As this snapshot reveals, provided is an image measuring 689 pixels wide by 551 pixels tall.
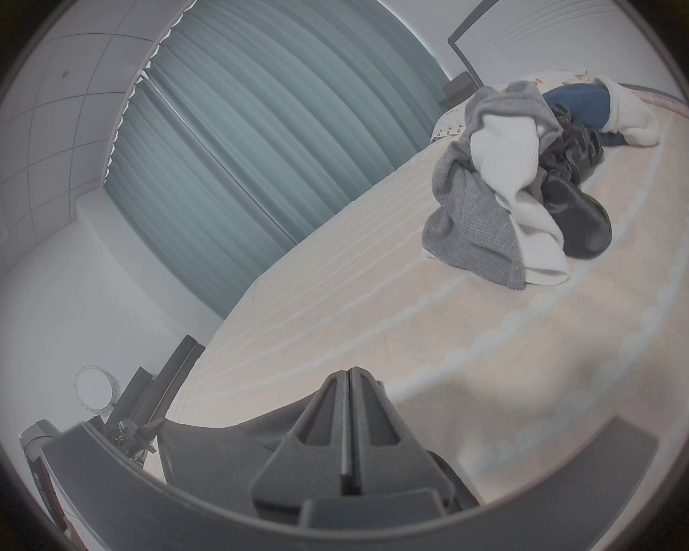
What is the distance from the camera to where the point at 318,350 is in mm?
269

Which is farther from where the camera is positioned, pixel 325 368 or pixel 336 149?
pixel 336 149

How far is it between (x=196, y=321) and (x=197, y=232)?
1.142 metres

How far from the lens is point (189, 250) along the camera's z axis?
5.839 feet

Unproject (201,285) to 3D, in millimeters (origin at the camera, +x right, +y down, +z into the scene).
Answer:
(-1784, 128, 2056)

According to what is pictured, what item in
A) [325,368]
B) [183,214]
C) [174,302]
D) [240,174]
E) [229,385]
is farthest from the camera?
[174,302]

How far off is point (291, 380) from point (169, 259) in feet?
8.689

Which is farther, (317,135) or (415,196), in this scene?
(317,135)

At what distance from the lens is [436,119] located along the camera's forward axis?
106.0 centimetres

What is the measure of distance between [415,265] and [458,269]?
69mm

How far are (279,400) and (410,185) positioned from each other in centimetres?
65.8

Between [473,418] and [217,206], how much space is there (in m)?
2.033

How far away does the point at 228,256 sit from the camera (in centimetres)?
179.2

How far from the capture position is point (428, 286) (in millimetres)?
217

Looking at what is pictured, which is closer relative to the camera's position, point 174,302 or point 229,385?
point 229,385

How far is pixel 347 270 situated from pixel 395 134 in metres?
1.272

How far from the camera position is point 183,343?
175.9 cm

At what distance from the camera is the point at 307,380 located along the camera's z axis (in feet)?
0.770

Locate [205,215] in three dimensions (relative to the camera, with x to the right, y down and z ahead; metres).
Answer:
(-1.353, -0.580, 1.568)

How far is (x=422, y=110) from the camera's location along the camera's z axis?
1036 millimetres

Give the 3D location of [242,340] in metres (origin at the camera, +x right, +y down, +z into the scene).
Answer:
(-0.338, 0.216, 0.575)

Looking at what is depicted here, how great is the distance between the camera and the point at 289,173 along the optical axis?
1.339 m

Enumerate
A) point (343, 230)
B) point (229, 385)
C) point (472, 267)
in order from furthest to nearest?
point (343, 230) → point (229, 385) → point (472, 267)
